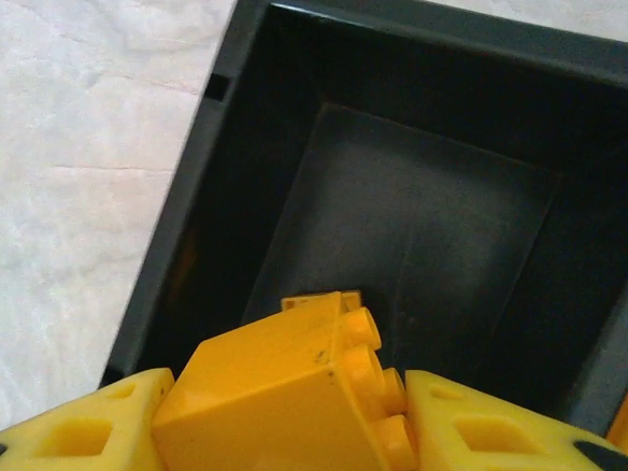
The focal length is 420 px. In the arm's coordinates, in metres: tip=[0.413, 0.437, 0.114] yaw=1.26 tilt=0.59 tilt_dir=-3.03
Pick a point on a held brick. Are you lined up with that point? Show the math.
Held brick: at (273, 403)
Spot straight below the gripper: (285, 397)
Offset right in the picture ≈ 0.006 m (measured parallel to the ground, though from here the point appears left of the landing spot)
Offset up in the picture ≈ 0.008 m
Picture right, in the arm's axes = (cos(yaw), sin(yaw)) = (cos(1.26), sin(1.26)) = (0.306, 0.952)
Picture up, in the arm's axes = (-sin(yaw), cos(yaw)) = (-0.952, 0.306)
Move = offset right × picture right + offset up × picture up = 0.006 × (0.306, 0.952) + 0.008 × (-0.952, 0.306) = (-0.006, 0.008) m
Goal = tip + move = (0.413, 0.437) + (-0.006, 0.008) = (0.407, 0.445) m
Distance to move = √((-0.006)² + 0.008²) = 0.010 m
Lined up (within 0.02 m)? 0.010 < 0.02, so yes
